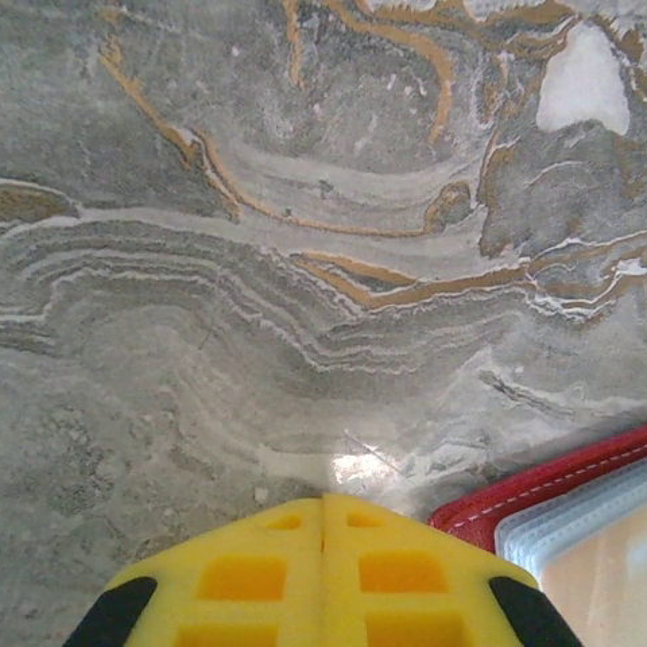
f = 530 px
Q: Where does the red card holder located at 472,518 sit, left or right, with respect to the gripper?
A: Right
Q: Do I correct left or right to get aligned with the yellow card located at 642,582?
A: Right
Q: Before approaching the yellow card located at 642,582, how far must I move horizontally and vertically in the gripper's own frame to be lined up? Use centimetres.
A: Right: 6.9 centimetres and down: 2.8 centimetres
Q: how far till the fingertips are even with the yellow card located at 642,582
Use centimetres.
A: 1.0 centimetres
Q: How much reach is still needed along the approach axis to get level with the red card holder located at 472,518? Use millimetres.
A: 8 millimetres
